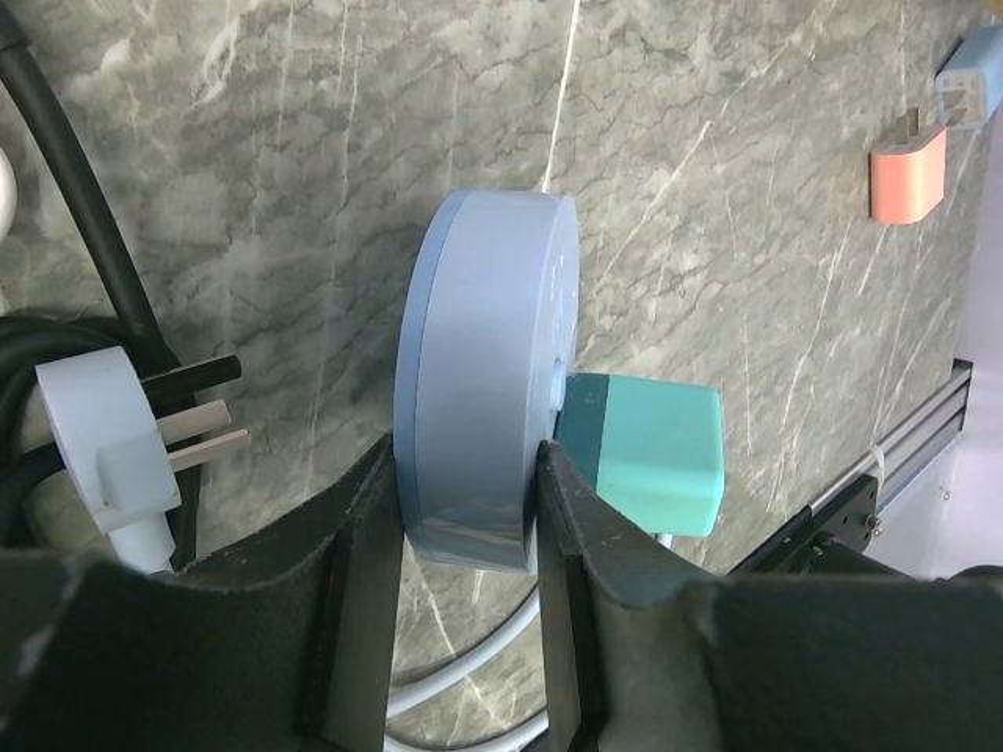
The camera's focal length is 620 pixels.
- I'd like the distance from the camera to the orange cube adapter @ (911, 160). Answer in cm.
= 33.3
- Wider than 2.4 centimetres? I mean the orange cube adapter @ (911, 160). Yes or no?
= Yes.
